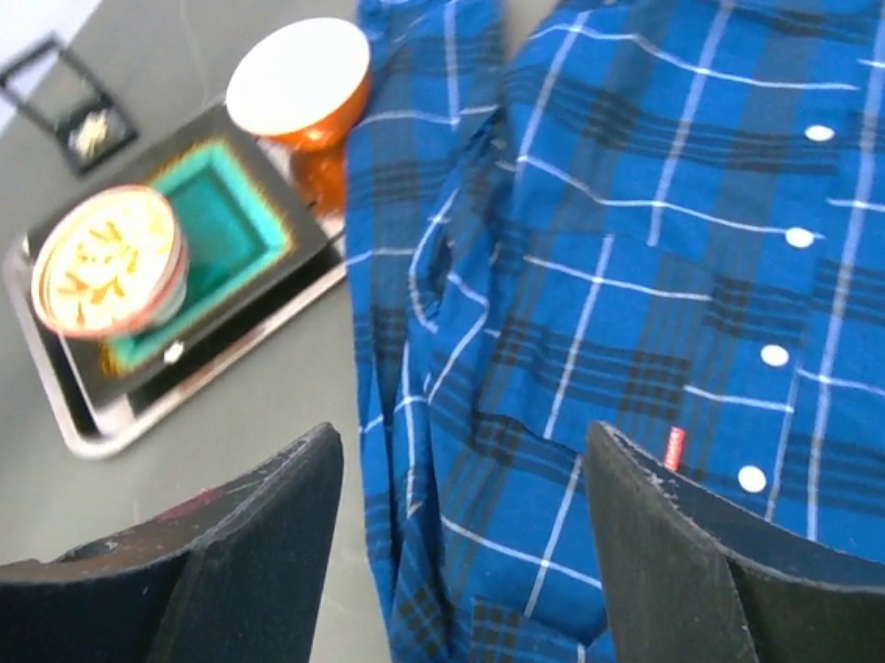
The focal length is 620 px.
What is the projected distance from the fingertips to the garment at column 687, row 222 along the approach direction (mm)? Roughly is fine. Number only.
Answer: 248
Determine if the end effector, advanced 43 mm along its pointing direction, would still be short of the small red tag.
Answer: Yes.
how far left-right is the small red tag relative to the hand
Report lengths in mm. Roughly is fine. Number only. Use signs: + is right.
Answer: +118
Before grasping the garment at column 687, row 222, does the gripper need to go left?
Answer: No.
